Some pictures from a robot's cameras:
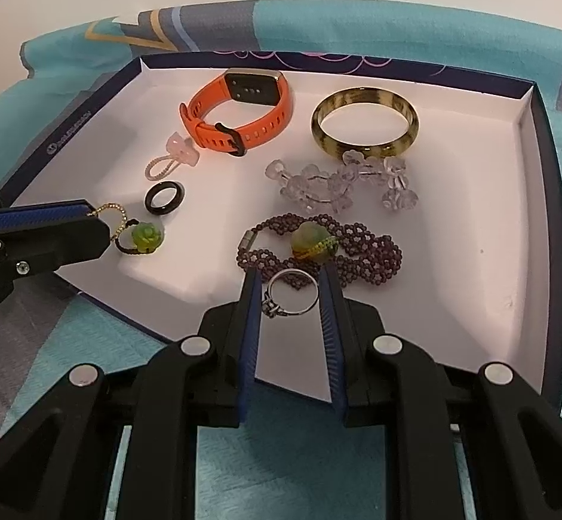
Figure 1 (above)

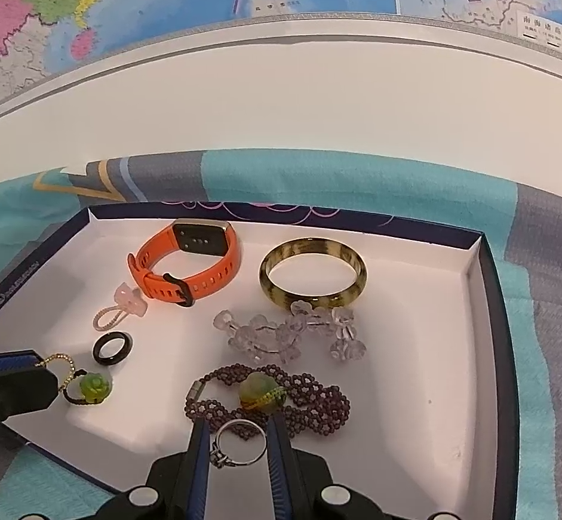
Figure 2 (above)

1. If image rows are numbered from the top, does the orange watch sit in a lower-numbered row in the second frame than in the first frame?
No.
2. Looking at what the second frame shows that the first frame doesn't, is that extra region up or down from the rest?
Up.
